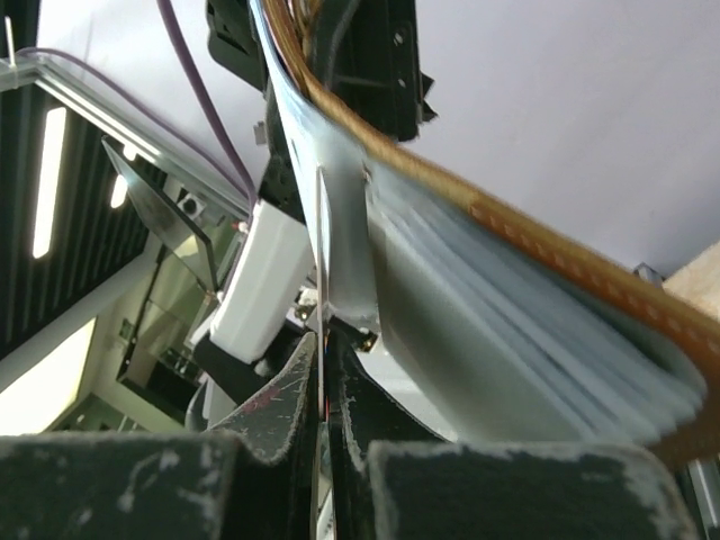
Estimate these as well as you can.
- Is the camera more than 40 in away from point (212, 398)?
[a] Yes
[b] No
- b
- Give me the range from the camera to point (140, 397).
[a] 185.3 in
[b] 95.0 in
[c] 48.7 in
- a
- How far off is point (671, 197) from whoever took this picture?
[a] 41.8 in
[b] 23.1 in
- b
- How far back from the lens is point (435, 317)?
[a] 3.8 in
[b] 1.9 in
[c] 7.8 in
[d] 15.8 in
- a
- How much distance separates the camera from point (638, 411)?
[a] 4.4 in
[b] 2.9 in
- b
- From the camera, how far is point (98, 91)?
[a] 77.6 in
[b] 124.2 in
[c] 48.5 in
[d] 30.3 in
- d
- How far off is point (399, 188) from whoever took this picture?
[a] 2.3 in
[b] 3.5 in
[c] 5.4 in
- b
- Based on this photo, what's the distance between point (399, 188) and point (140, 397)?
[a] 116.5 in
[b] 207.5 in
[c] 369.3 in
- b
